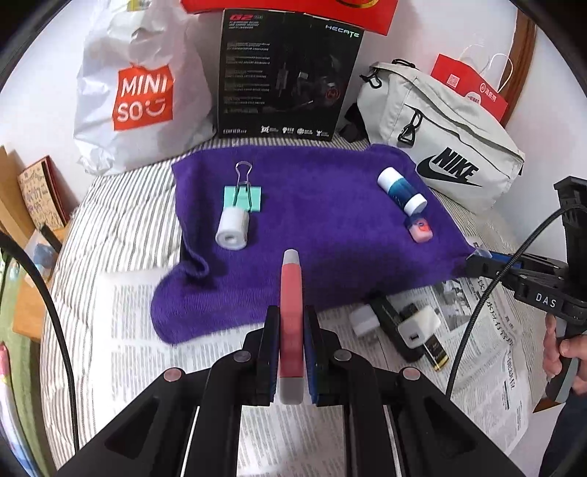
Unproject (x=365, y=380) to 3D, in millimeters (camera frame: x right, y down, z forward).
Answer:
(25, 41, 62)

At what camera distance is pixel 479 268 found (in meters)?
0.16

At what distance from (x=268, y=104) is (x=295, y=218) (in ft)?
0.69

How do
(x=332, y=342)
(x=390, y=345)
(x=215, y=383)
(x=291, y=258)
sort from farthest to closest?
1. (x=390, y=345)
2. (x=291, y=258)
3. (x=332, y=342)
4. (x=215, y=383)

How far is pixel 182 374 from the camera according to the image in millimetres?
65

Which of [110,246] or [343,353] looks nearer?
[343,353]

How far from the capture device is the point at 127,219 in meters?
0.22

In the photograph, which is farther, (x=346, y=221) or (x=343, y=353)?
(x=346, y=221)

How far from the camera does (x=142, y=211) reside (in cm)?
23.2

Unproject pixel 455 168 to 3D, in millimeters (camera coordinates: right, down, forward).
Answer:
(293, -152, 298)

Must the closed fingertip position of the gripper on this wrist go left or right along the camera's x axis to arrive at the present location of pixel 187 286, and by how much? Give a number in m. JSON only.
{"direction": "left", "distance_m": 0.076}

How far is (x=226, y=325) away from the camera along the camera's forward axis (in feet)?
0.56

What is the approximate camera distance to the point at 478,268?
0.524 feet

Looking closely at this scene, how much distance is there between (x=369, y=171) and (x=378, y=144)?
0.07m

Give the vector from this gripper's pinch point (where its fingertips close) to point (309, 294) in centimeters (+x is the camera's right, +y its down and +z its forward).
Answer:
(1.5, -0.4, 4.3)

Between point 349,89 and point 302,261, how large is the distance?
0.40m

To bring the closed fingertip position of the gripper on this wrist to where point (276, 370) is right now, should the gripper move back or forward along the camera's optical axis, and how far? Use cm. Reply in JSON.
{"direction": "back", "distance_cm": 5.4}

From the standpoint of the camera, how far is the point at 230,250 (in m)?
0.21

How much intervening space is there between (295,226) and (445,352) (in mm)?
212

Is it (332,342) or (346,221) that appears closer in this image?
(332,342)

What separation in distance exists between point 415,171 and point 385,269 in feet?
0.64

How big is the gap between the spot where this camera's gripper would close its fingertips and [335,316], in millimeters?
81

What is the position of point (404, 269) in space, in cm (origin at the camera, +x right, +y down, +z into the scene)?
(12.9, 1.7, 23.2)

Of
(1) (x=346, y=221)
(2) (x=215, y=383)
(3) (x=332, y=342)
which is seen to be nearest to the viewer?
(2) (x=215, y=383)

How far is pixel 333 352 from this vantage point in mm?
80

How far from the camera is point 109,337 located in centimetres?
14.6

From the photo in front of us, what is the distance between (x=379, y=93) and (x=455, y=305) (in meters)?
0.36
